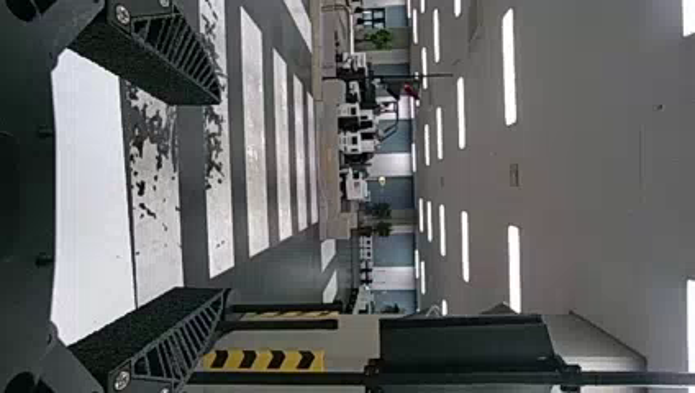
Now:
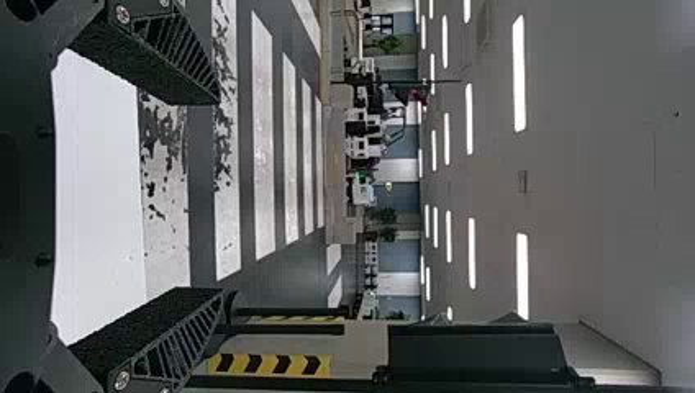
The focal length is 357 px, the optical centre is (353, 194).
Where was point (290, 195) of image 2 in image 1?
[283, 192]
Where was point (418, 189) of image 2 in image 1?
[412, 183]
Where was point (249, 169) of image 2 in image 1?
[241, 166]
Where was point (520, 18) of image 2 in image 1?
[509, 12]
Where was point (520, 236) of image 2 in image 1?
[511, 229]
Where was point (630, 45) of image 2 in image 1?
[616, 38]
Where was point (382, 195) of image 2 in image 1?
[376, 190]
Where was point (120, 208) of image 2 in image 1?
[105, 208]
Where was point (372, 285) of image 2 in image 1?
[368, 280]
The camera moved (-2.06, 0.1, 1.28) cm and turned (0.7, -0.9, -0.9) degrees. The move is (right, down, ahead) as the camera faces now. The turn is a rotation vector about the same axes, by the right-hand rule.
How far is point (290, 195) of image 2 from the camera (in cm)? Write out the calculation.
Match in image 1: (283, 192)
Lens distortion: small
Corrected for the turn = (283, 192) rotated by (-0.7, 0.9, 0.9) degrees = (289, 195)
Shift in x = 289 − 290 = -1 px, too small to triangulate
Estimated depth ≈ 427.0 cm
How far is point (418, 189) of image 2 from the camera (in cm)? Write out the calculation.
Match in image 1: (412, 183)
Lens distortion: small
Corrected for the turn = (412, 183) rotated by (-0.7, 0.9, 0.9) degrees = (418, 188)
Shift in y = 188 − 189 = -1 px, too small to triangulate
Estimated depth ≈ 1365.9 cm
